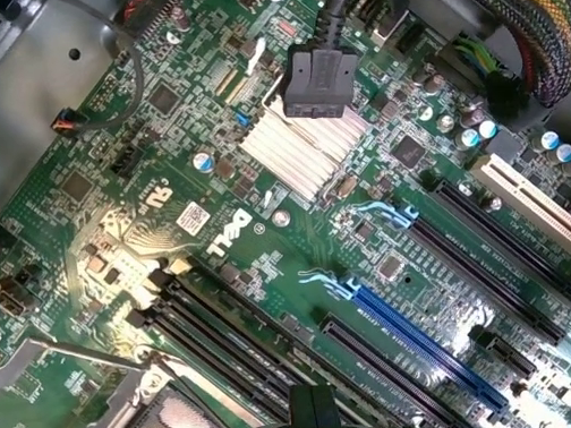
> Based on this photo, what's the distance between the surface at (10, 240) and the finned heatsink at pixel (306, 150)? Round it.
around 15 centimetres
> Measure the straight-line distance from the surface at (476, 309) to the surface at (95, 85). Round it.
around 21 centimetres
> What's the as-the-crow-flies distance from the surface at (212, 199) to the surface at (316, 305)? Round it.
around 7 centimetres
